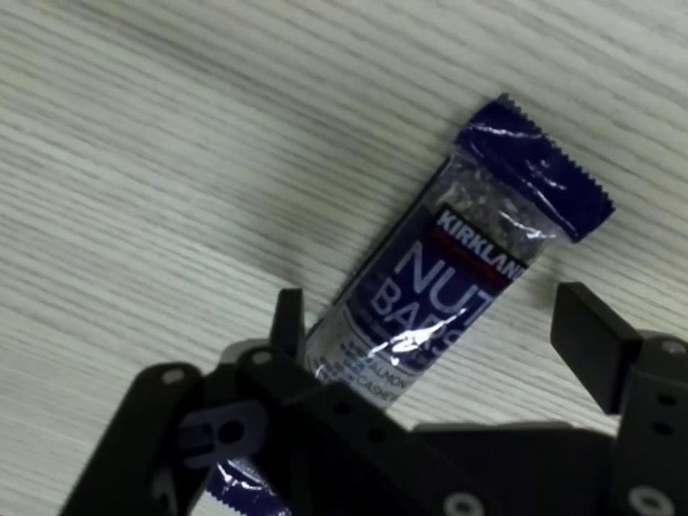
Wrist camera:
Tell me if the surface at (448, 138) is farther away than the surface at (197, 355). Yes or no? No
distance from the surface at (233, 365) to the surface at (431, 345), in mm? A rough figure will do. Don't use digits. Sixty-two millimetres
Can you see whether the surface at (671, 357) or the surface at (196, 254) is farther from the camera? The surface at (196, 254)
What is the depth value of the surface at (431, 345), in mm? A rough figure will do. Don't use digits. One hundred fifty-four millimetres
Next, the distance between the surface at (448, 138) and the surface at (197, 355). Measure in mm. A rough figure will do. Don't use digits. One hundred eleven millimetres
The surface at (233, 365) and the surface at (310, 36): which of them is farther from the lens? The surface at (310, 36)
